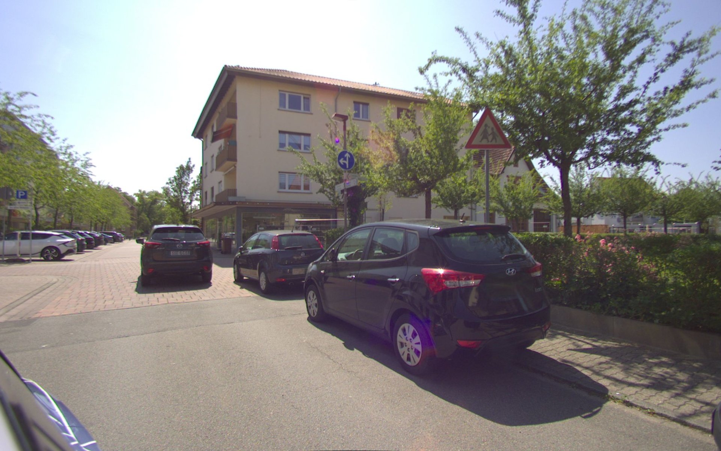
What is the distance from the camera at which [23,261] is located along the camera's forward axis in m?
19.1

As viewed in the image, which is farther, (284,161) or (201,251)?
(284,161)

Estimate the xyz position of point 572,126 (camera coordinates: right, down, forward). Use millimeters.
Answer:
(3680, -1602, 6353)

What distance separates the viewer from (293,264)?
8.74 m

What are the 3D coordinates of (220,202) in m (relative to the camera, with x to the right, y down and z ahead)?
(-9.62, -1.52, 26.86)

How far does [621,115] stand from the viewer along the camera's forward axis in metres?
5.99

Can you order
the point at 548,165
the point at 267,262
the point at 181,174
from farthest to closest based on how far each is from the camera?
1. the point at 181,174
2. the point at 267,262
3. the point at 548,165

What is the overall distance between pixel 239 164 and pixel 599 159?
2265cm

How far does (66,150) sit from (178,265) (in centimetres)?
3372

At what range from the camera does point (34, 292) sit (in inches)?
391

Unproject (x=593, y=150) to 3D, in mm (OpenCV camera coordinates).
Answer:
(4034, -1207, 6345)

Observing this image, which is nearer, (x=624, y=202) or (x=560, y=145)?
(x=560, y=145)

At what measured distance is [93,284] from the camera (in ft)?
38.4

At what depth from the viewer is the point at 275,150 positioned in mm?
26123

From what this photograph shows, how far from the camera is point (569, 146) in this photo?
5.61m

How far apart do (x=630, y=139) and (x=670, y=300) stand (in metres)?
3.00

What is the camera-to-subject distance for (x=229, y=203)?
949 inches

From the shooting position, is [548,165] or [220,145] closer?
[548,165]

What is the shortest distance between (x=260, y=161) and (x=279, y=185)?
6.77 ft

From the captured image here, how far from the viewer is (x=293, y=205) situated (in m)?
25.0

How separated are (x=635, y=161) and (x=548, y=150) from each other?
1.18 m

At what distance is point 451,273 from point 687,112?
16.4 ft

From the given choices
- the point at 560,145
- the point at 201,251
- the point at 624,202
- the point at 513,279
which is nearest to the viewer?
the point at 513,279
